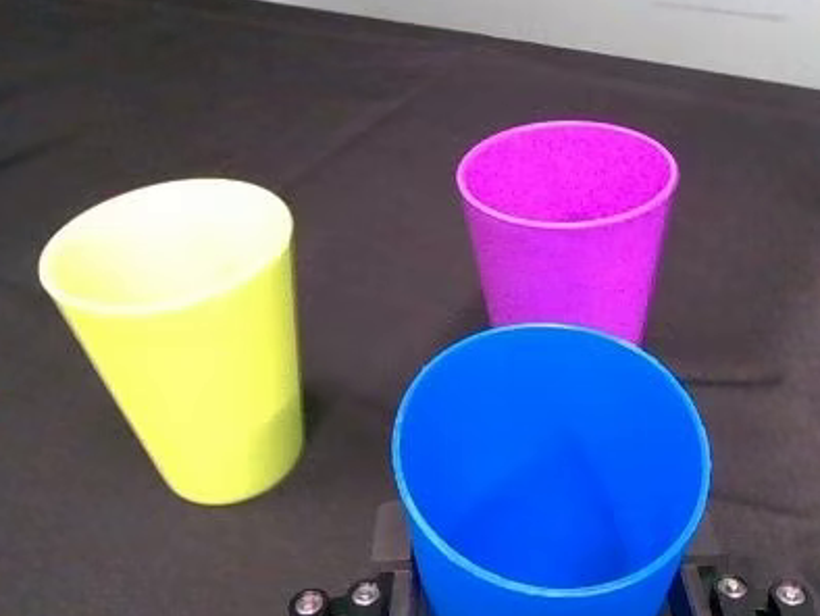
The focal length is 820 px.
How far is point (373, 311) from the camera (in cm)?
32.4
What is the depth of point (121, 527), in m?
0.241
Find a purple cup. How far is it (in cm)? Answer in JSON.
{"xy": [567, 198], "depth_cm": 27.9}
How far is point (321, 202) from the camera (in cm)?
39.5
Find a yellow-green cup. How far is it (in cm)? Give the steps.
Location: (169, 277)
Edges: (130, 192), (296, 456)
Apparent size = √((296 − 130)² + (456 − 192)²) = 312 px
Real size ≈ 9.3 cm
Distance from the camera = focal length × real size ÷ apparent size = 820 × 9.3 ÷ 312 = 24.4 cm
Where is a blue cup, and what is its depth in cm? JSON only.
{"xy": [552, 458], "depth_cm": 18.0}
